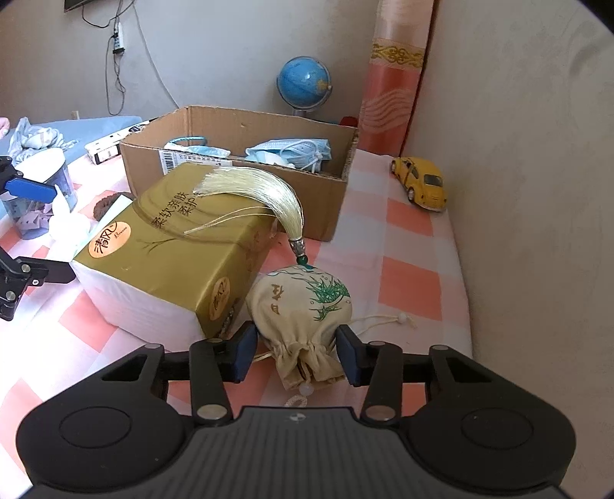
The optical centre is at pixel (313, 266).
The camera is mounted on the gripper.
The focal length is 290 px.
Prompt: Suppose the camera sits at the origin with axes x right, y down, z forward. Where, in centimetres, is the blue face mask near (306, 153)?
Response: (0.8, -11.9, 29.4)

Prompt: Suppose the camera sits at the origin with axes x right, y down, z forward. Where, in centimetres, is the cream drawstring pouch?
Response: (0.0, 1.9, 12.9)

